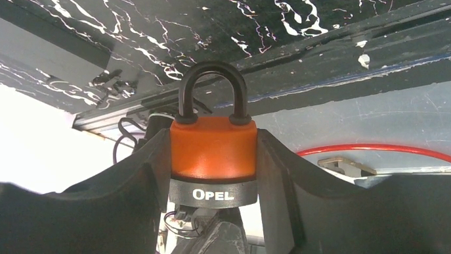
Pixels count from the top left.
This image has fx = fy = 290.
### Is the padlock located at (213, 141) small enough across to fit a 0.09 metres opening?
Yes

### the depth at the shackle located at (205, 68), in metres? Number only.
0.134

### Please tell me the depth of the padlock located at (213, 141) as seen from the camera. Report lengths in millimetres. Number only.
133

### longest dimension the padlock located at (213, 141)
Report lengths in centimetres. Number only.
7.1

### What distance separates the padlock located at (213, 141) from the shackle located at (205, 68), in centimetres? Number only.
3.5

